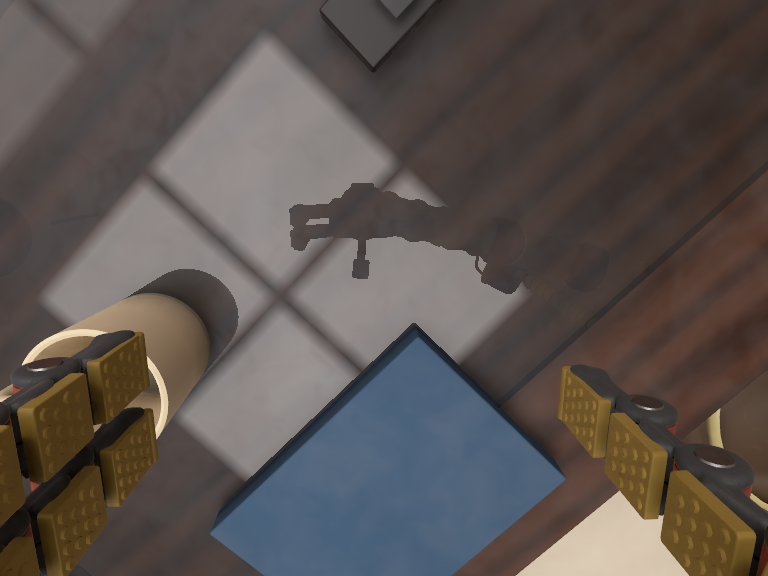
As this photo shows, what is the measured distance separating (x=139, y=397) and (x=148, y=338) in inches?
3.88

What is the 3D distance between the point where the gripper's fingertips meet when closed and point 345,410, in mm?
218

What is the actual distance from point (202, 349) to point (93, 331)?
3.49 inches

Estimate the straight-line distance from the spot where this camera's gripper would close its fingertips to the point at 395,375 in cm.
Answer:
20.7

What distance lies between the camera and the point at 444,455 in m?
0.386

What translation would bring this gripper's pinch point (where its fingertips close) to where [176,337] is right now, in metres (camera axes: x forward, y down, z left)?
(0.165, -0.002, 0.128)

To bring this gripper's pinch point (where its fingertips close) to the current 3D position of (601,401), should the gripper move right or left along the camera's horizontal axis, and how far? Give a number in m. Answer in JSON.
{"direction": "right", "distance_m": 0.069}

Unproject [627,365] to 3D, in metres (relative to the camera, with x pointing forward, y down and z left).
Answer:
(0.405, 0.062, -0.196)

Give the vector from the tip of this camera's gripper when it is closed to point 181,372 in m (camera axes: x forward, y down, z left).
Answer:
(0.154, 0.019, 0.120)

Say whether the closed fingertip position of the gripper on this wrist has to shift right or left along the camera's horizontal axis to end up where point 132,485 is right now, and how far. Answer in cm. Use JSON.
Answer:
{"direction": "left", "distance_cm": 6.6}

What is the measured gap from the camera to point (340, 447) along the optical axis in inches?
15.02

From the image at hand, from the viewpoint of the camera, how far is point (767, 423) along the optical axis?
0.699 meters

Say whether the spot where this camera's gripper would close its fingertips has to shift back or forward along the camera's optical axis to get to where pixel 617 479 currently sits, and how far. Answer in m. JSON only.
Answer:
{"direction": "back", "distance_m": 0.036}

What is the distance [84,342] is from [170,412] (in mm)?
97

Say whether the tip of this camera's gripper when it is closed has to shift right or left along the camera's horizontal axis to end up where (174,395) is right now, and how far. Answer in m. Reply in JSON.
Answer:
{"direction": "left", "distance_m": 0.119}

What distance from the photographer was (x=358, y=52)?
1.071 feet

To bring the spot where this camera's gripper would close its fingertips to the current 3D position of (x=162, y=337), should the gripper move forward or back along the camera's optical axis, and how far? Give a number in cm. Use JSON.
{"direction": "forward", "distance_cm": 15.0}

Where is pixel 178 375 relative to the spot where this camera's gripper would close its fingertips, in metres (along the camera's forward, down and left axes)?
(0.149, 0.020, 0.120)

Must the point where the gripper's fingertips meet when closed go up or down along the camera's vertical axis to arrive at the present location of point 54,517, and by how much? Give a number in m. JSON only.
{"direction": "down", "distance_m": 0.018}

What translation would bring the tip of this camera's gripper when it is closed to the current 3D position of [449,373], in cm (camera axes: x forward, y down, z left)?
(20.5, 2.9, -5.7)
